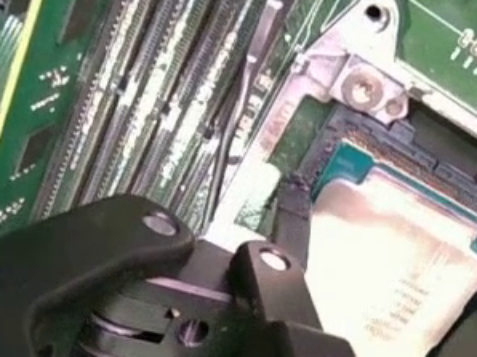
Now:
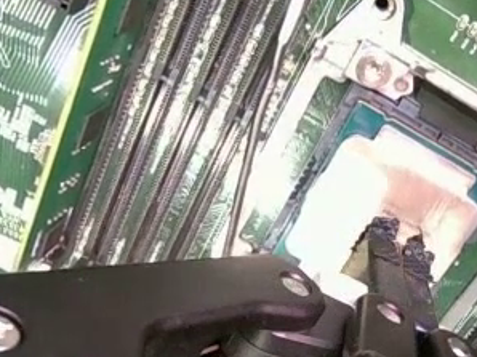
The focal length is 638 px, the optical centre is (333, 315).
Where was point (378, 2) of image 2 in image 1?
[369, 12]
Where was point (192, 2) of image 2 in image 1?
[153, 6]
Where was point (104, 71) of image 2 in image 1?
[46, 85]
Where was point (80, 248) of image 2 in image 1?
hidden
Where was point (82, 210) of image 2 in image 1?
hidden
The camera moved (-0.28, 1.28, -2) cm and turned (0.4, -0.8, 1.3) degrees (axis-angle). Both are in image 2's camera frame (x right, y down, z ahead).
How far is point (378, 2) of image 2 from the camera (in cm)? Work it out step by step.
In image 1: (369, 12)
Lens distortion: small
With the camera's turn undone = (369, 12) rotated by (-0.4, 0.8, -1.3) degrees = (371, 16)
Shift in y = 16 - 2 = 14 px
Pixels from centre = 16 - 315 = -299 px
Depth = (focal length * move down - pixels from centre * move ahead) / shift = (638 * 1.28 - (-299) * (-2)) / 14 = (816.64 - 598) / 14 = 218.64 / 14 = 15.6 cm
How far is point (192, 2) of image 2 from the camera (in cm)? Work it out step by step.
In image 1: (153, 6)
Lens distortion: small
With the camera's turn undone = (153, 6) rotated by (-0.4, 0.8, -1.3) degrees = (156, 17)
Shift in x = 156 - 192 = -36 px
Pixels from centre = 156 - 333 = -177 px
Depth = (focal length * move right - pixels from centre * move ahead) / shift = (638 * (-0.28) - (-177) * (-2)) / (-36) = (-178.64 - 354) / (-36) = -532.64 / (-36) = 14.8 cm
